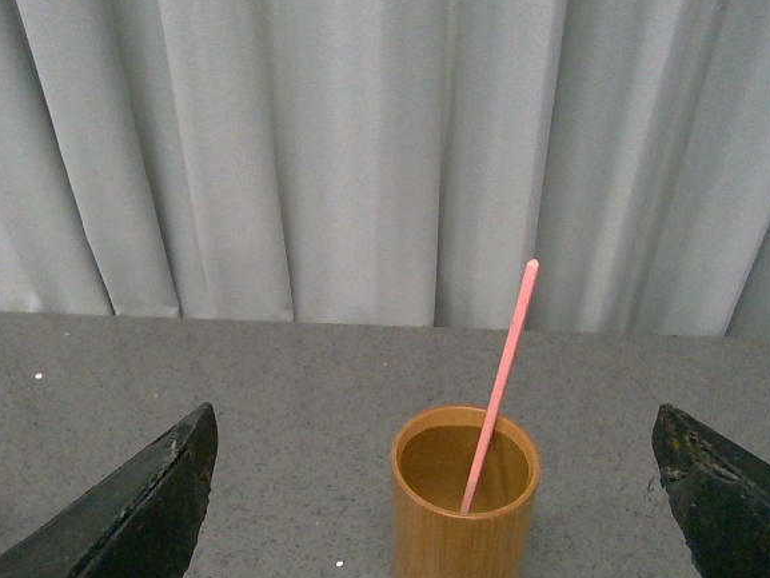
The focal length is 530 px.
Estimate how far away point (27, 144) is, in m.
0.541
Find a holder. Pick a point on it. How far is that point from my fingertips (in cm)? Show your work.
Where the fingertips would meet: pixel (422, 418), depth ≈ 10.0 cm
Holder: pixel (462, 534), depth ≈ 27.1 cm
Forward = object depth - fingertip depth = 27.1 - 10.0 = 17.1 cm
Right of the fingertips ≈ 3.4 cm
Down from the fingertips ≈ 9.9 cm
Total distance = √(forward² + right² + down²) = √(17.1² + 3.4² + 9.9²) = 20.0 cm
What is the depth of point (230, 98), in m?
0.499
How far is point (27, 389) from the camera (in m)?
0.536
